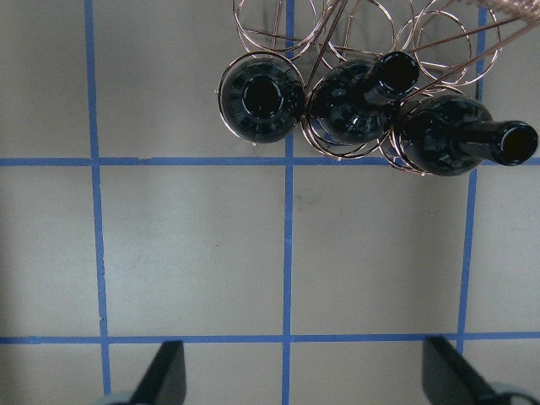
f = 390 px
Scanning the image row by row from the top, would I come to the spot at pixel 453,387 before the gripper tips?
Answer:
no
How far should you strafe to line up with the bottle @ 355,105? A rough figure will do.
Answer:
right 2 inches
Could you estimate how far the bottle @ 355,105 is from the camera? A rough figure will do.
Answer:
about 12 inches
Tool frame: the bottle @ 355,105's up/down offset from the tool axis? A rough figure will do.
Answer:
up 5 inches
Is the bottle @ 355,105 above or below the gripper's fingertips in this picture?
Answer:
above
